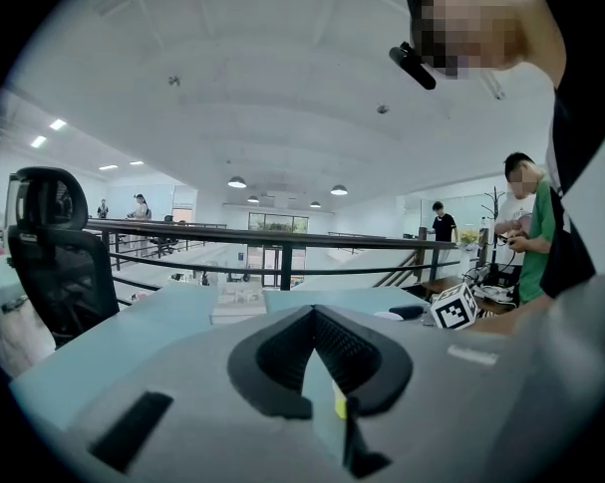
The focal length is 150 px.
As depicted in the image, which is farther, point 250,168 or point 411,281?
point 250,168

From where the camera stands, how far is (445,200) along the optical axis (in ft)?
11.71

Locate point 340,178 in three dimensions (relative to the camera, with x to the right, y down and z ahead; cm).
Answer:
(154.5, -258.7, 575.3)

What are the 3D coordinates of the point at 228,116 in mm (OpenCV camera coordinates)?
(-1809, -2962, 2741)

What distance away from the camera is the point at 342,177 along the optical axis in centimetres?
575.4

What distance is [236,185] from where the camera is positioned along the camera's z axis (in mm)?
3914

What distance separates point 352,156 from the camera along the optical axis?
14.159ft

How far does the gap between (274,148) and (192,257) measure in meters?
4.18

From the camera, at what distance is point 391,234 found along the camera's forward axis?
4.01 meters

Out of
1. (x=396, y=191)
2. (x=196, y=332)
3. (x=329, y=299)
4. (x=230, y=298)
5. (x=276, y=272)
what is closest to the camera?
(x=196, y=332)

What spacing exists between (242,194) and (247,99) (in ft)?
12.81

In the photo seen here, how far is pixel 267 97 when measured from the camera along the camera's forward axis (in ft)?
7.45

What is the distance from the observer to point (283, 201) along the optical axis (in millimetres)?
5593

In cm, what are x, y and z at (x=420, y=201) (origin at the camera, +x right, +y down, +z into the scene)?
(408.0, -136.0, 426.9)

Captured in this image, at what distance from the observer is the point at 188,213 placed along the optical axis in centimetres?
460.3

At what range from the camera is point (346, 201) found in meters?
5.81

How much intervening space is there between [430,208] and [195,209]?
808.0 cm

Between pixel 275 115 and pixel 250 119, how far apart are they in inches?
25.81

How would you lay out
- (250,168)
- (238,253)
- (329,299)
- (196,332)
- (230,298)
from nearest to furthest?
(196,332)
(230,298)
(329,299)
(250,168)
(238,253)

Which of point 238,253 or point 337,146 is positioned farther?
point 238,253

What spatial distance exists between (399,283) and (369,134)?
3.73 m

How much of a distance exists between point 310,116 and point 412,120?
90.75 inches

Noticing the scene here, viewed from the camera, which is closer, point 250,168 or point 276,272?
point 276,272
